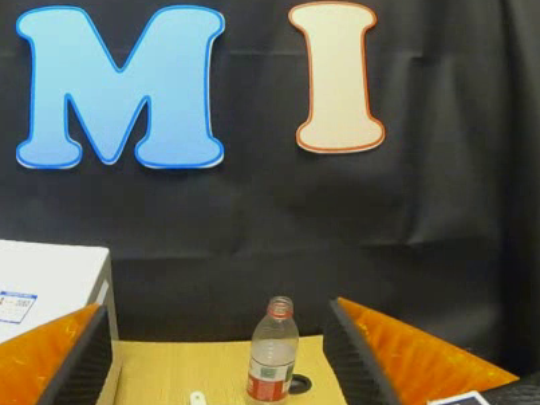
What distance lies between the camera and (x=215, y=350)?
26.28 inches

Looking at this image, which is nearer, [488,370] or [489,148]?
[488,370]

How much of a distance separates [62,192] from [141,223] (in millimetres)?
142

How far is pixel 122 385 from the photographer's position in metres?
0.553

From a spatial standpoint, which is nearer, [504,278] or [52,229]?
[52,229]

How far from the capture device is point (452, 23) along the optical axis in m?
0.709

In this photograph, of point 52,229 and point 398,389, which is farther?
point 52,229

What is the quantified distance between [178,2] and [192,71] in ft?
0.442

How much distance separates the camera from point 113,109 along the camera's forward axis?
0.631 m

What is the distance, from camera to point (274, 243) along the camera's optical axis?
0.742 metres

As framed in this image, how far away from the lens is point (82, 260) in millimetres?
505

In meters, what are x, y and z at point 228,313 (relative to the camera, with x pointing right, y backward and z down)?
(-0.069, -0.754, 0.229)

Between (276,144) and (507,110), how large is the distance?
1.521 feet

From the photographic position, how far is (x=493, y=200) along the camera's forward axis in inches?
30.28

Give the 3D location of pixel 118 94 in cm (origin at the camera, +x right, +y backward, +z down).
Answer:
(-23.8, -62.7, -19.0)

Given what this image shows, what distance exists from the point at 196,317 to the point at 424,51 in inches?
27.00

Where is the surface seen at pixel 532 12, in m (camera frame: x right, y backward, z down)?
(0.518, -0.626, -0.368)

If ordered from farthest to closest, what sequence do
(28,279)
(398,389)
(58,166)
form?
(58,166), (28,279), (398,389)

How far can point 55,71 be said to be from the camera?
587mm

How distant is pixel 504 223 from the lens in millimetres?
782

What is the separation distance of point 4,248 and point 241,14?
1.806ft

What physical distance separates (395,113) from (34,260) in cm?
63.8

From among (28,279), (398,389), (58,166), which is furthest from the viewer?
(58,166)
